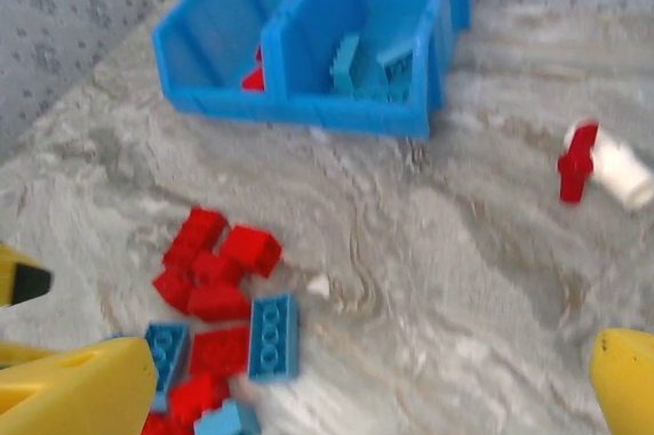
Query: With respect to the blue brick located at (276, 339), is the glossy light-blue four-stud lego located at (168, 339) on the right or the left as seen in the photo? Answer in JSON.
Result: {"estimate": "left"}
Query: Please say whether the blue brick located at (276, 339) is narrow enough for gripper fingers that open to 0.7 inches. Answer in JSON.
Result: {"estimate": false}
